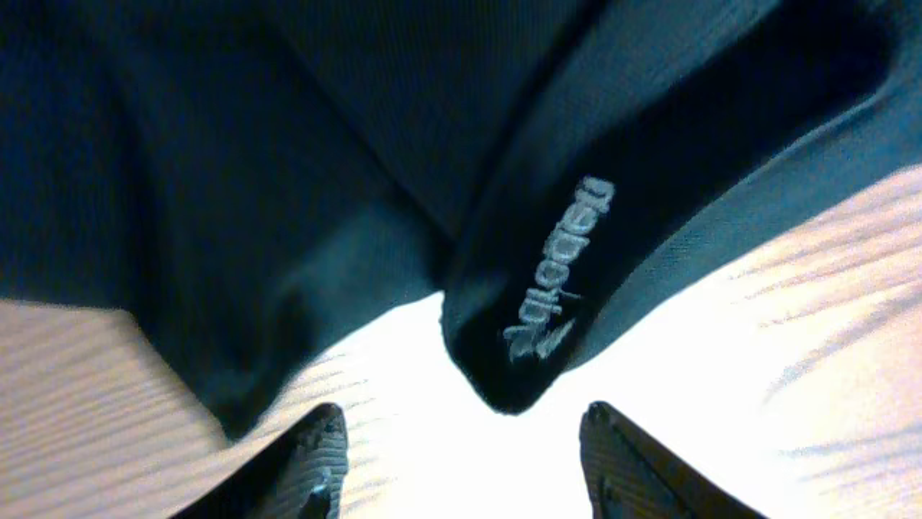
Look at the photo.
What is the projected distance from the fingertips to the black cloth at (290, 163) along the approach direction?
Answer:
1.0 inches
To aim at the black cloth, where should the TCP go, across and up or down?
Answer:
1.4 inches to the left / 1.9 inches up
